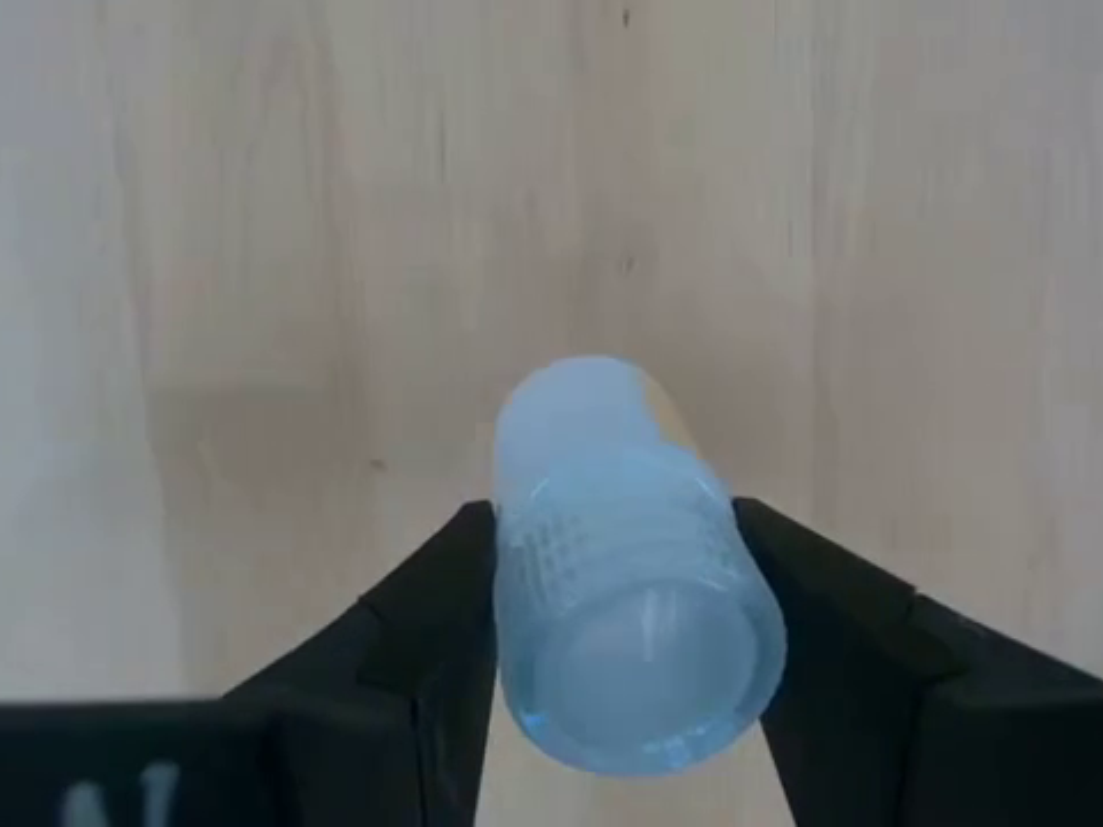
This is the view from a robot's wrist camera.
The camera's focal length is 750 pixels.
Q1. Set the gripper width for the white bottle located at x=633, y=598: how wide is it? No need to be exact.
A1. 3 cm

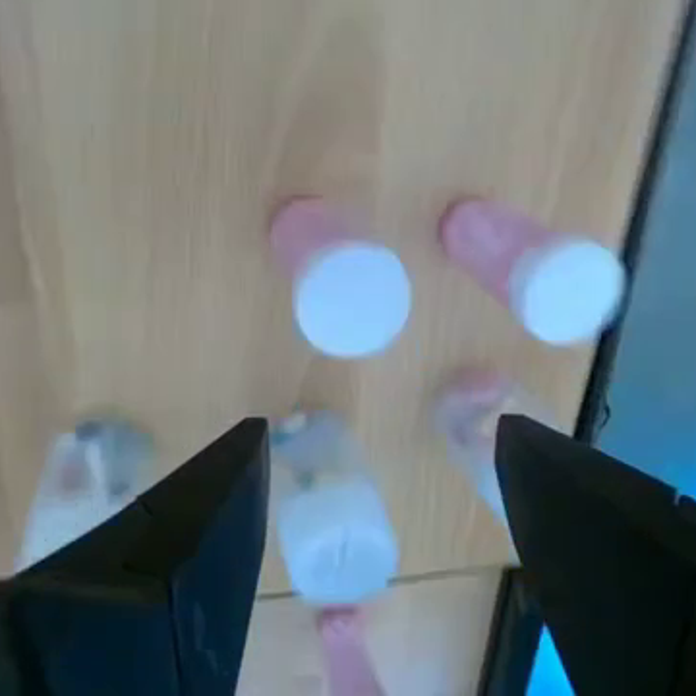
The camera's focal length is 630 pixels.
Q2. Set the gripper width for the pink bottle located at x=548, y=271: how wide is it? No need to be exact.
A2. 2 cm

